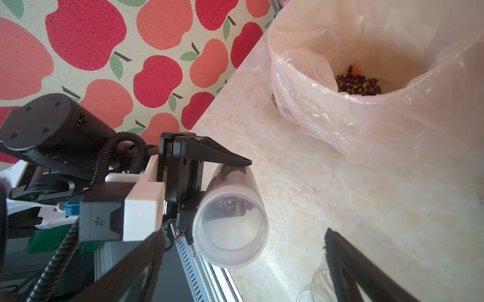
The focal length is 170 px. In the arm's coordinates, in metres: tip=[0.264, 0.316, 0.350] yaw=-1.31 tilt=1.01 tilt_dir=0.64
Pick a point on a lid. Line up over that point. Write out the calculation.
Lid: pixel (230, 235)
Where the gripper would land: (267, 240)
Offset right in the picture ≈ -0.027 m
Offset up in the picture ≈ 0.002 m
Picture right, in the arm's axes = (cos(yaw), sin(yaw)) = (cos(-1.31), sin(-1.31)) = (0.258, -0.966)
Picture up, in the arm's axes = (-sin(yaw), cos(yaw)) = (0.966, 0.258)
Move = offset right × picture right + offset up × picture up = -0.027 × (0.258, -0.966) + 0.002 × (0.966, 0.258) = (-0.005, 0.027) m
New position = tip + move = (0.264, 0.316) + (-0.005, 0.027) = (0.259, 0.343) m
Length of the move = √((-0.005)² + 0.027²) = 0.027 m
Lined up before moving (within 0.02 m)? 0.027 ≥ 0.02, so no
